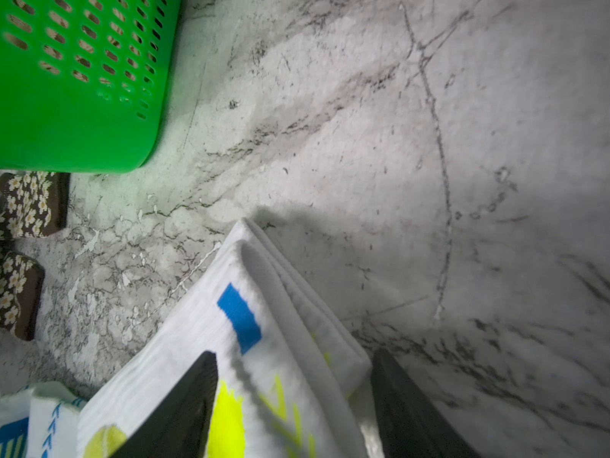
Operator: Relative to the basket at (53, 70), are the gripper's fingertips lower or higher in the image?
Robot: Lower
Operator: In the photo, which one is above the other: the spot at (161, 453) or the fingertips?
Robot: The fingertips
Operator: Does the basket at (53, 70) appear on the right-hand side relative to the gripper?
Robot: Nope
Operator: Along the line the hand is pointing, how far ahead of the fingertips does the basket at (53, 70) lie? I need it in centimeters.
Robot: 8.1
